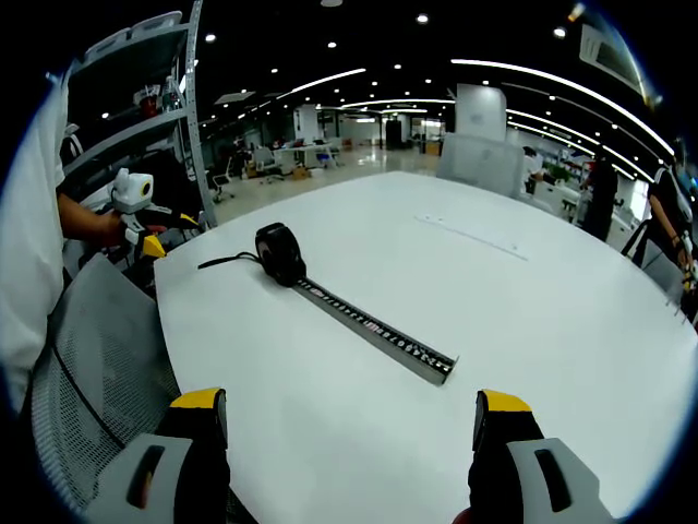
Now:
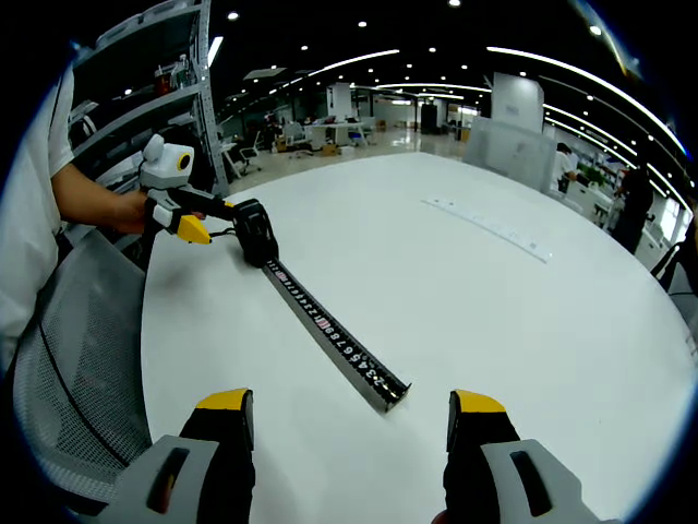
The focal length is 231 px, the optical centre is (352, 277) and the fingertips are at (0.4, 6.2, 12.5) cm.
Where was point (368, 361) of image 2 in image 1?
[419, 349]
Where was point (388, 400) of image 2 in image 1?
[443, 373]
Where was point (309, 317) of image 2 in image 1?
[357, 323]
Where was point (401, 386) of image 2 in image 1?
[451, 361]
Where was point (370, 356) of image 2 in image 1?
[419, 344]
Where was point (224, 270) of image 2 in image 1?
[249, 290]
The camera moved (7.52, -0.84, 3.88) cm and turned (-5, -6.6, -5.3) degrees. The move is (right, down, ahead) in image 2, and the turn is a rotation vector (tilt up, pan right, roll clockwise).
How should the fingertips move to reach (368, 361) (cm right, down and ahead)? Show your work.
In image 1: (419, 349)
Lens distortion: small
With the camera's turn undone = (419, 349) rotated by (5, 6.6, 5.3) degrees = (441, 337)
Parallax in x = 441 - 368 = 73 px
Pixels from centre = 441 - 352 = 89 px
Depth = (focal length * move right - pixels from centre * move ahead) / parallax = (231 * 7.52 - 89 * 3.88) / 73 = (1737.12 - 345.32) / 73 = 1391.8 / 73 = 19.1 cm
Right of the camera ≈ 1.4 cm
Down from the camera ≈ 7.4 cm
From the fingertips = (right, down, depth) - fingertips = (1.4, 7.4, 19.1) - (0.4, 6.2, 12.5) = (1.0, 1.2, 6.6) cm
If I closed now, would that point be between the fingertips? no
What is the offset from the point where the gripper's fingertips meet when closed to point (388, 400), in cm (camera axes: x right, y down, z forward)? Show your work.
In image 1: (443, 373)
Lens distortion: too large to triangulate
Estimated depth ≈ 15.7 cm
Right of the camera ≈ 2.8 cm
Down from the camera ≈ 9.3 cm
From the fingertips = (right, down, depth) - fingertips = (2.8, 9.3, 15.7) - (0.4, 6.2, 12.5) = (2.4, 3.1, 3.2) cm
If I closed now, would that point be between the fingertips? no
